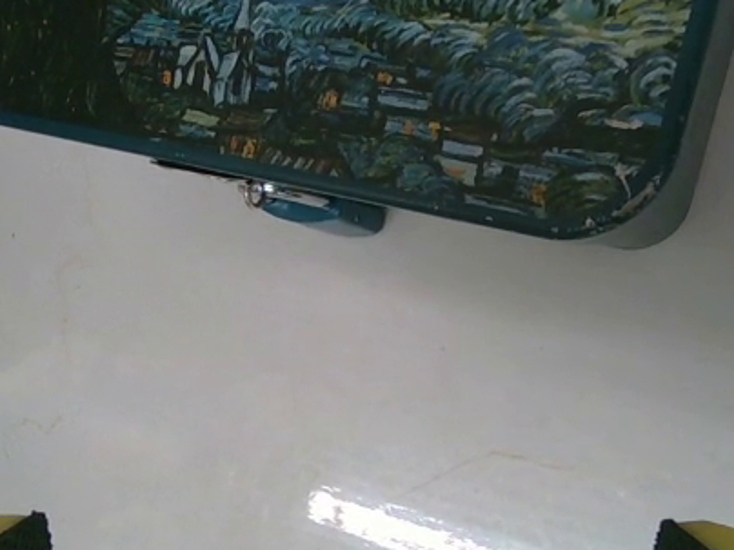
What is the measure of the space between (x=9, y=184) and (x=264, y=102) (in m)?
0.19

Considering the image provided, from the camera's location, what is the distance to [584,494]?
0.560 feet

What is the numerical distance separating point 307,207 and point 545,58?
0.08 meters

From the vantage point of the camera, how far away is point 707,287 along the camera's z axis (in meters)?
0.16

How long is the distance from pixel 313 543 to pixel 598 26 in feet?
0.53

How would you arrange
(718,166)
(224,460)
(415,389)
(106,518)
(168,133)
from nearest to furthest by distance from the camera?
(168,133) < (718,166) < (415,389) < (224,460) < (106,518)

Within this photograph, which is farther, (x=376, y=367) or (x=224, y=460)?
(x=224, y=460)

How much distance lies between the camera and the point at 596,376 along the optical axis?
0.17 meters

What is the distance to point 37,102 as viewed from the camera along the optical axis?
0.491 feet

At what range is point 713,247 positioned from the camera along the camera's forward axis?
0.16 metres

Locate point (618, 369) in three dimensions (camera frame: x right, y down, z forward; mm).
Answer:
(59, 22, 168)

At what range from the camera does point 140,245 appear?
9.28 inches

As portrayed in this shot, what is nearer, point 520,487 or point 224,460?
point 520,487

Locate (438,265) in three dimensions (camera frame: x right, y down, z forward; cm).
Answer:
(1.9, -0.2, 18.8)

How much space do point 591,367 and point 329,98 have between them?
0.310 ft

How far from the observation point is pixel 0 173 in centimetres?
26.9

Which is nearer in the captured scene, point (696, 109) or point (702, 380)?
point (696, 109)

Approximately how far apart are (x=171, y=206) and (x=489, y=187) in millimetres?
149

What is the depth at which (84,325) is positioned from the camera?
24.8cm

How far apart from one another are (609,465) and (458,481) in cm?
3.8

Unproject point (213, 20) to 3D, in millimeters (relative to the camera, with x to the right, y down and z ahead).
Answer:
(-28, -46, 128)

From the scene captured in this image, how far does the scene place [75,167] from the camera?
25.0cm

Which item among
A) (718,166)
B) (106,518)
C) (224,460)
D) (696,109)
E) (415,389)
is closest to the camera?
(696,109)
